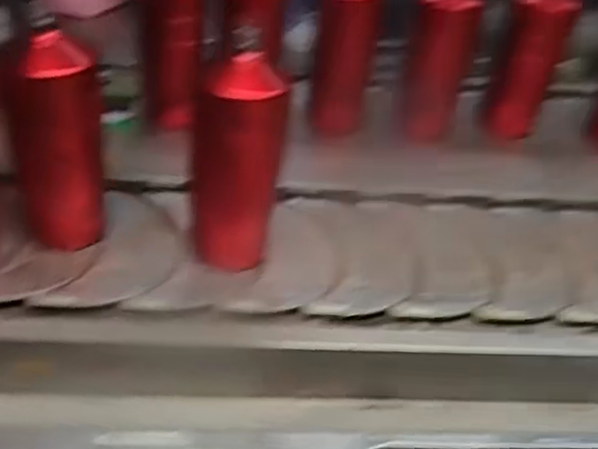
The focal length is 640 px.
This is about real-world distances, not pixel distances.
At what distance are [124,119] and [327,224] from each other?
324 millimetres

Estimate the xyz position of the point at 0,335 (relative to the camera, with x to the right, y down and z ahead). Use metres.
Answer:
(-0.252, 0.094, 0.529)

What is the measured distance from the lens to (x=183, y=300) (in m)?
0.558

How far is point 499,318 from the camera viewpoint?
23.25 inches

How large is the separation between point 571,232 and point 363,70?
0.302 meters

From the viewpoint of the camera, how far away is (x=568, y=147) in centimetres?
89.2

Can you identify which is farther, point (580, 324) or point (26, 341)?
point (580, 324)

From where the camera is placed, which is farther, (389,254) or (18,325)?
(389,254)

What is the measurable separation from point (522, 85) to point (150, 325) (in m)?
0.584

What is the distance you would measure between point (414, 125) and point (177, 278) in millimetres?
391

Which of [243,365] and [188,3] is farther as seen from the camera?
[188,3]

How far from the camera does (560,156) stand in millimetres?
866

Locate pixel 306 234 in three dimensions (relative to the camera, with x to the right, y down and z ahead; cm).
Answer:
(0.7, 1.0, 65.8)

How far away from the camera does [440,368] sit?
565mm

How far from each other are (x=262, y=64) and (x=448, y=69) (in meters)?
0.365

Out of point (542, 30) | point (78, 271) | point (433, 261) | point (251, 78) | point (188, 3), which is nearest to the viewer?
point (251, 78)

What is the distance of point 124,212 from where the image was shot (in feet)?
2.048

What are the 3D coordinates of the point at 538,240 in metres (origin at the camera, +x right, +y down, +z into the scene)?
(0.253, 0.017, 0.698)

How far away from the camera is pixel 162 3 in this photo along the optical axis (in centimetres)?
72.8

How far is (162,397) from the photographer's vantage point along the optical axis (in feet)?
1.708

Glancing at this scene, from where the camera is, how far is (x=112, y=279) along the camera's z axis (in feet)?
1.882

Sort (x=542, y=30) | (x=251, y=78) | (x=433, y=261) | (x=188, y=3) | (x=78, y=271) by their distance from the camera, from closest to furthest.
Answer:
(x=251, y=78), (x=78, y=271), (x=433, y=261), (x=188, y=3), (x=542, y=30)

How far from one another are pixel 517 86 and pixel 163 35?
0.455m
